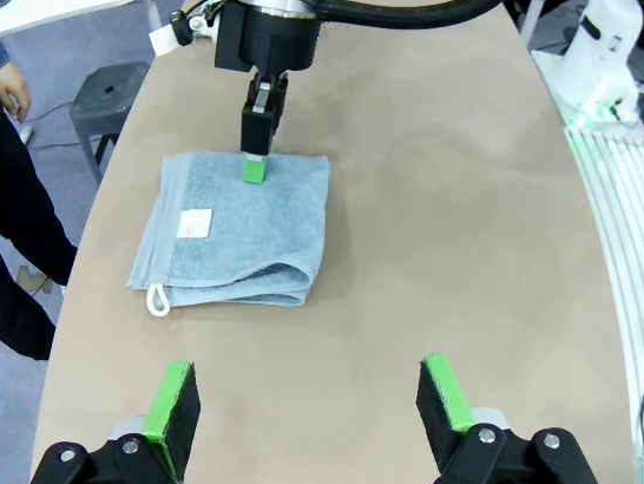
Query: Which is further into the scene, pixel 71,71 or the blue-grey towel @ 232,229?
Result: pixel 71,71
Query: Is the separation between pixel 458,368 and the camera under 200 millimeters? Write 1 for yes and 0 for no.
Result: 0
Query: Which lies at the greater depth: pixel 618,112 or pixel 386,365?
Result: pixel 618,112
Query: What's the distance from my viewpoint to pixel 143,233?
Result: roughly 435 millimeters
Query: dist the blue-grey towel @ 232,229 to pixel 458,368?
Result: roughly 259 millimeters
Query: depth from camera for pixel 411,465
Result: roughly 323 millimeters
